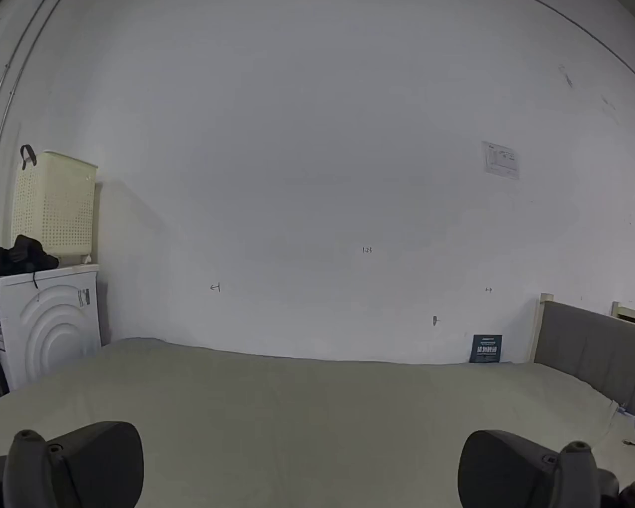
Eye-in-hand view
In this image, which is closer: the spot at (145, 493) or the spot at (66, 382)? That's the spot at (145, 493).
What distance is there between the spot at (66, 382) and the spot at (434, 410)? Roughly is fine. roughly 45in
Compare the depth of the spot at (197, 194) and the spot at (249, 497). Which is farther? The spot at (197, 194) is the more distant one.
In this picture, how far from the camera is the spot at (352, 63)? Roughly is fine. I'd estimate 47in.
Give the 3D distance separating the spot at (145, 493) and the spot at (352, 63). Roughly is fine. Looks like 66in.
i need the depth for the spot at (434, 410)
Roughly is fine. Roughly 27in from the viewpoint.
